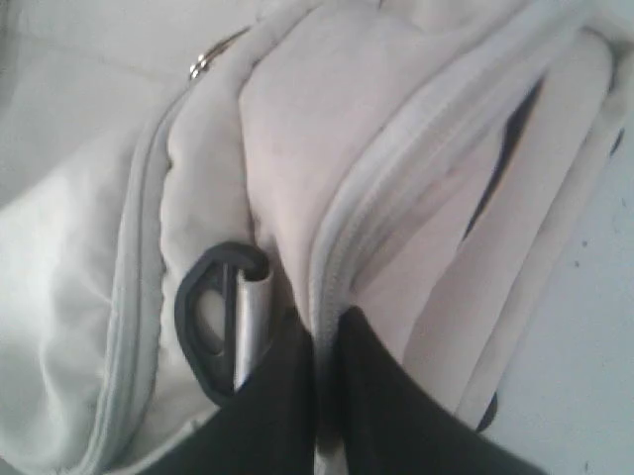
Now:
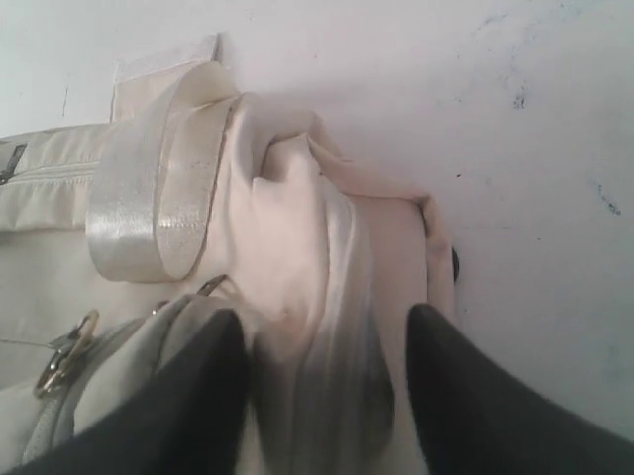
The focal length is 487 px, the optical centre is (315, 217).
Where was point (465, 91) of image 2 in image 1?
out of view
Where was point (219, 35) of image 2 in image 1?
out of view
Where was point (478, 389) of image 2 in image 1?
on the gripper
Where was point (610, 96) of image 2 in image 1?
out of view
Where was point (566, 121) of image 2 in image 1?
out of view
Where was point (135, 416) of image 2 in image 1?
on the gripper
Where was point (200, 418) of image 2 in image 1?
on the gripper
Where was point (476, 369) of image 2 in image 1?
on the gripper
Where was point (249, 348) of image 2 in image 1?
on the gripper
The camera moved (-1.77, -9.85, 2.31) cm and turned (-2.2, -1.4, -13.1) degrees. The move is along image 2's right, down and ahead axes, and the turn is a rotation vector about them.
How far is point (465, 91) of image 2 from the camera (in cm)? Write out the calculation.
Same point in image 1: out of view, so can't triangulate
Depth ~ 27.9 cm
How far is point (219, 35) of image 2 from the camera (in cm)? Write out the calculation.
Same point in image 1: out of view, so can't triangulate
Depth ~ 38.3 cm
